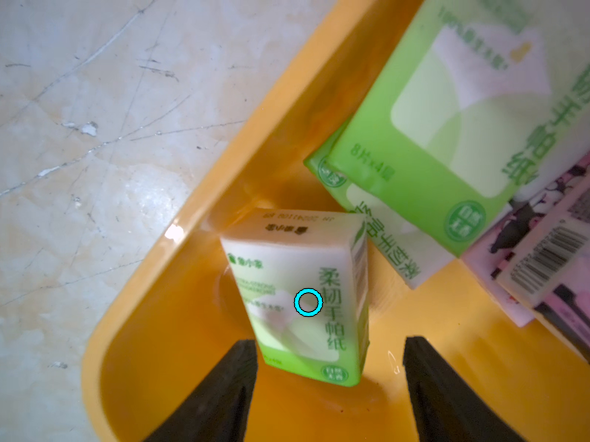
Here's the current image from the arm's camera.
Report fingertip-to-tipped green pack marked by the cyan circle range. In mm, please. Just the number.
22

